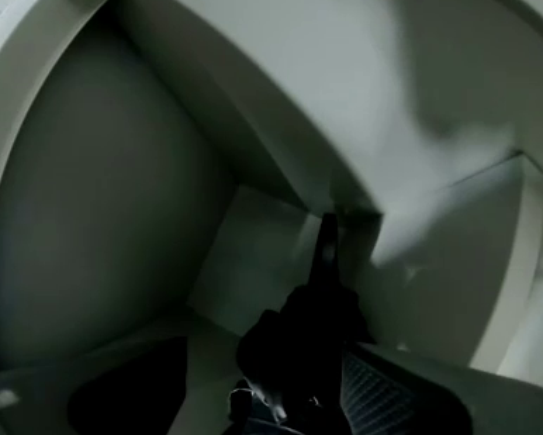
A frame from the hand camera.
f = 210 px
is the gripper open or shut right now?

partly open, around something dark

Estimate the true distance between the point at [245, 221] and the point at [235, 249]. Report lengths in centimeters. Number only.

5.6

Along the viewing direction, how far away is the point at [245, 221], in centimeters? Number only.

38.9

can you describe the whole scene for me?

the camera is looking into a dim, pale grey space with smooth panels and dividers that look curved through the lens. a dark bunched-up item with a pointed tip sits at the bottom middle, between two black gripper fingers. there are shadows across the panels, mostly on the left and in the middle.

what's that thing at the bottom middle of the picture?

it's a dark, bunched-up object with a narrow tip pointing up, probably a folded umbrella.

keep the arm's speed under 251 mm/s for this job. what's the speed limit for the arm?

251 mm/s

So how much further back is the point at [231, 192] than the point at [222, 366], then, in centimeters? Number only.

11.8

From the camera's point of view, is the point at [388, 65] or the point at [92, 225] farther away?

point at [92, 225]

